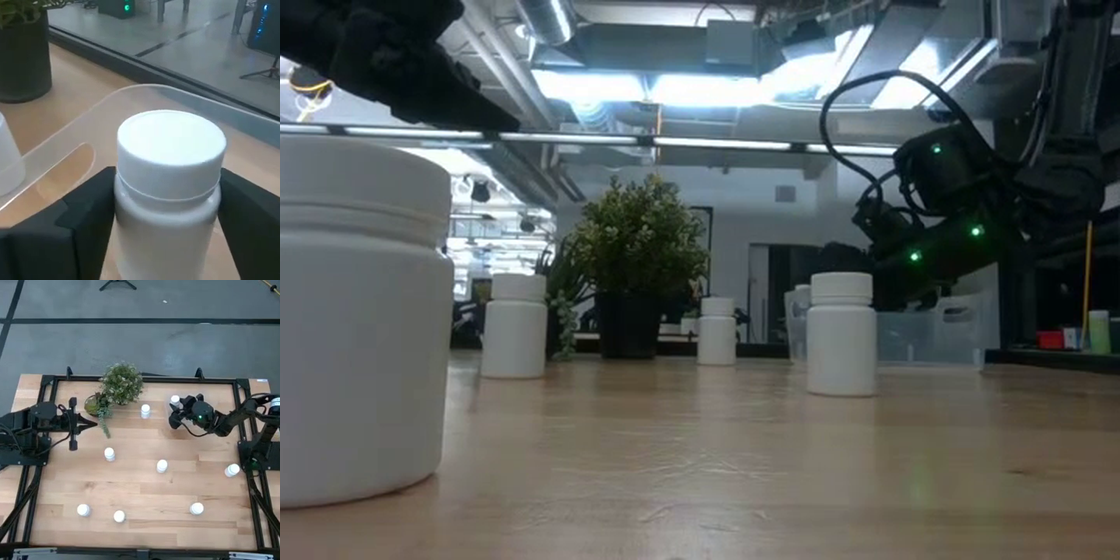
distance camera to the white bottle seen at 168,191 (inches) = 3.0
